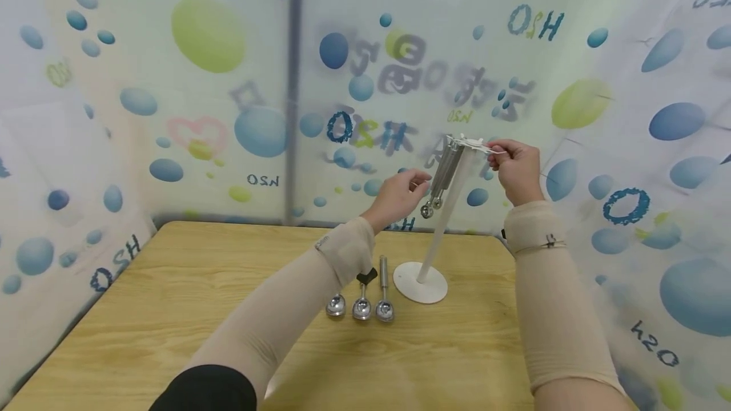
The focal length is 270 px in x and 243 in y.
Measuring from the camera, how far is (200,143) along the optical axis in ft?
2.054

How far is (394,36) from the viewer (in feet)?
1.870

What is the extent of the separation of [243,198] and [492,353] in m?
0.699

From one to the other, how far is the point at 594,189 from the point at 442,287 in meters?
0.424

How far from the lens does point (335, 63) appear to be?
1.853 feet

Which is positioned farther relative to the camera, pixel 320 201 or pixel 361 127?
pixel 320 201

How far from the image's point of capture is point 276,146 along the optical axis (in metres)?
0.643

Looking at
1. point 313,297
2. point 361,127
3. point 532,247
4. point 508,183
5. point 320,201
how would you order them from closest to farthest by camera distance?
point 313,297 < point 532,247 < point 508,183 < point 361,127 < point 320,201

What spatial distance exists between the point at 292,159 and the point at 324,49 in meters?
0.273

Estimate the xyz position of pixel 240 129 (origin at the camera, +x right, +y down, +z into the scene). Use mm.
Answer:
(-296, -191, 615)

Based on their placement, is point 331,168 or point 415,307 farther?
point 331,168

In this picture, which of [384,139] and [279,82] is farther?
[384,139]

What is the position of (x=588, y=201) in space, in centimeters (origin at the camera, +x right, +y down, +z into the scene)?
(49.2, -0.8, 61.4)

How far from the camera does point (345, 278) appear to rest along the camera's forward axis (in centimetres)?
37.0

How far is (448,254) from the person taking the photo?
0.797m

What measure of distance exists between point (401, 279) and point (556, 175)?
1.691ft

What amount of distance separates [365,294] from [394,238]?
0.790 ft

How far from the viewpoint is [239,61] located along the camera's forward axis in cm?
53.7

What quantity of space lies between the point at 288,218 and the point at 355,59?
47.6 cm

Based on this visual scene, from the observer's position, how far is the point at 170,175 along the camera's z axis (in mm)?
660

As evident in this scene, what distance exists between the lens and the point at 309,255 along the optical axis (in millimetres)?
357

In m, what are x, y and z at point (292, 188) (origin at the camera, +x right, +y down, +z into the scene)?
(-0.209, -0.049, 0.719)

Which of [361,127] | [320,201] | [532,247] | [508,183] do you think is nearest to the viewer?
[532,247]
